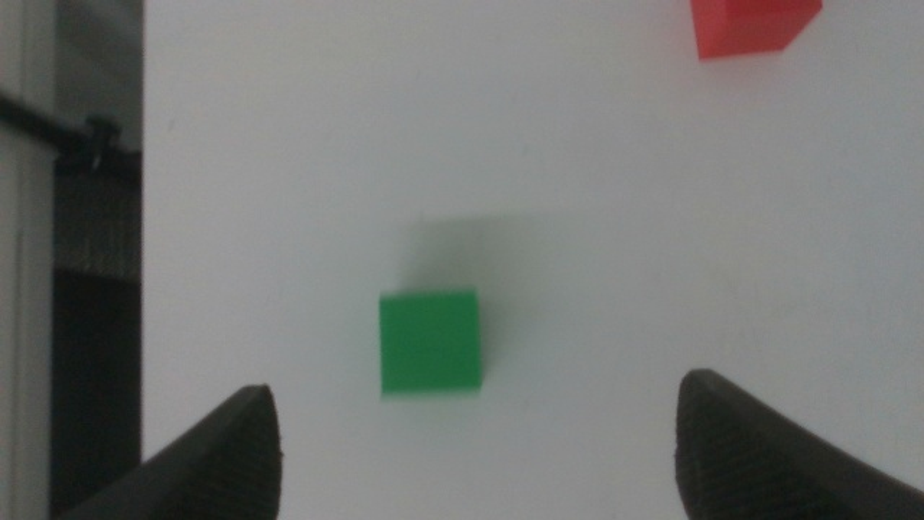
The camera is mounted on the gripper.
### The red cube at pixel column 751, row 25 stays where it is. Does the green cube at pixel column 429, row 343 need to move up or down in the image to get there?
up

### Relative to the green cube at pixel column 429, row 343, tell me if the red cube at pixel column 751, row 25 is right or left in the image.
right

### Is the green cube at pixel column 429, row 343 too broad to fit between fingers with a 2 cm opening? True or false?
true

